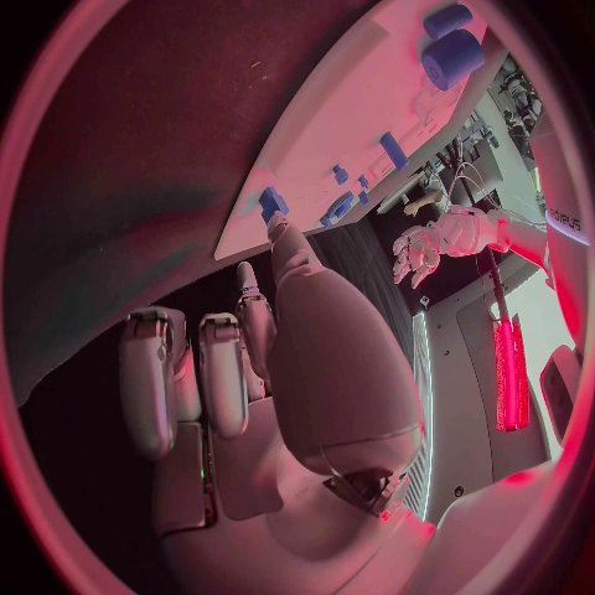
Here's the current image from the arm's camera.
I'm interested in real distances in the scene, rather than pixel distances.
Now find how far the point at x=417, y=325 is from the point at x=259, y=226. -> Around 120.8 inches.
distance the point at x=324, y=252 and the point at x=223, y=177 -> Around 37.5 inches.
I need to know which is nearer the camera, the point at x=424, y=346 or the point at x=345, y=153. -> The point at x=345, y=153.
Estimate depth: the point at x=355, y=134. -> Around 4.4 inches.
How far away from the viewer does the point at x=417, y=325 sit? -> Around 92.3 inches.
